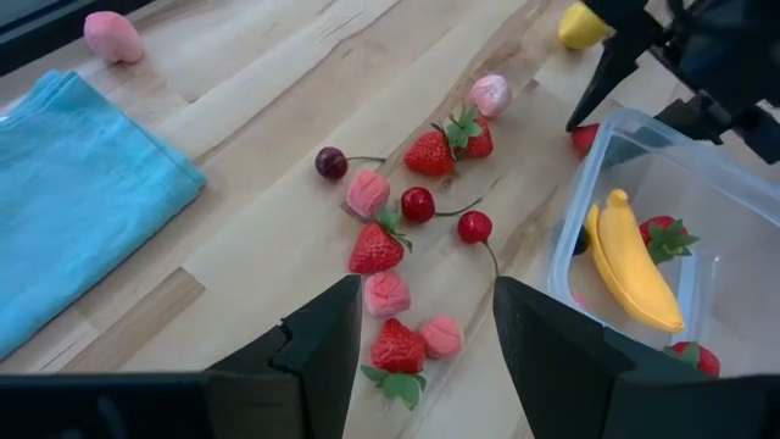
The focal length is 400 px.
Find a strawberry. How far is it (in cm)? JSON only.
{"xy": [378, 251], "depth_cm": 24.6}
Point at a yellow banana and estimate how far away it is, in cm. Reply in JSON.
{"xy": [627, 268], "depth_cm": 26.4}
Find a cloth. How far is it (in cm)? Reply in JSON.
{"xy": [95, 181], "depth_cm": 24.2}
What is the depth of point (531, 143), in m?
0.34
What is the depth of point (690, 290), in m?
0.31
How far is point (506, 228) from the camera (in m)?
0.30
